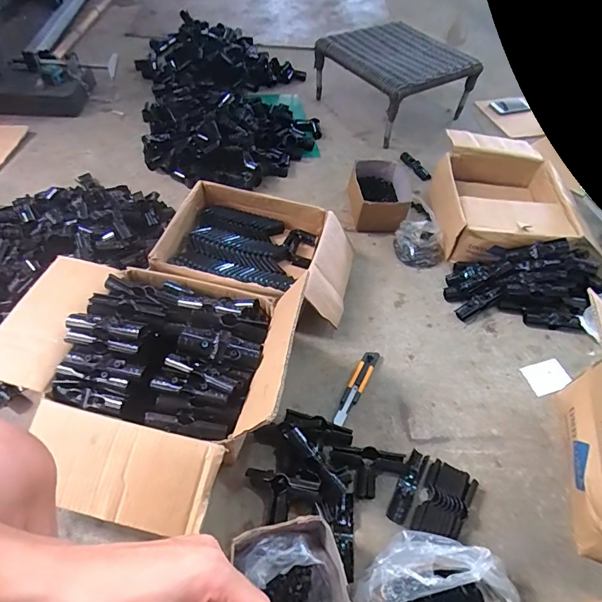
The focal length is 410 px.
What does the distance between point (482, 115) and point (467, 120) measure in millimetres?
58

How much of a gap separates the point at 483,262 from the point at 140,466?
867mm

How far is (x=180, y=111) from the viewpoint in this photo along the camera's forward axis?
51.97 inches

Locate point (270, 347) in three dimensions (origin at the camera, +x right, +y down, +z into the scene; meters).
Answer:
(-0.051, 0.077, 0.679)

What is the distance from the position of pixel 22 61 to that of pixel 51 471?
148.0cm

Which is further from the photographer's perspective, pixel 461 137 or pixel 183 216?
pixel 461 137

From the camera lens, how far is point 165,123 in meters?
1.280

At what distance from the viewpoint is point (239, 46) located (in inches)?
59.43

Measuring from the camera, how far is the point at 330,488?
69.7cm

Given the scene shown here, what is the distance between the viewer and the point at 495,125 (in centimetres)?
157.4

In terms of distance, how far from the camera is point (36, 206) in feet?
3.305

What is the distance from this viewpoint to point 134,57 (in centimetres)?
178.6

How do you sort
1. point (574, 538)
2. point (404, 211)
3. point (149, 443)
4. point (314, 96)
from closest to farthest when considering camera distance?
point (149, 443) → point (574, 538) → point (404, 211) → point (314, 96)

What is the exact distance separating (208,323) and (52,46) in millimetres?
1603

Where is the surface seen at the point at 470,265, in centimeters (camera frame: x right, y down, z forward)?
(42.2, -8.9, 102.4)

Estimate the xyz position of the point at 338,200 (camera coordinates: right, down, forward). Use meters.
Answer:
(0.111, -0.297, 1.215)

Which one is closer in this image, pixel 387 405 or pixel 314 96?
pixel 387 405

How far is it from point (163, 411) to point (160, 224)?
1.732 ft

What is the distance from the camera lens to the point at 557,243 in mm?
946

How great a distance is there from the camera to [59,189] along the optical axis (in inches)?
41.62

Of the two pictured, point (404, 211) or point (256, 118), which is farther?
point (256, 118)

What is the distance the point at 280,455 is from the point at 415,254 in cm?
60.4

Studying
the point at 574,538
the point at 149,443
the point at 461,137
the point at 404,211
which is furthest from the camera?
the point at 461,137
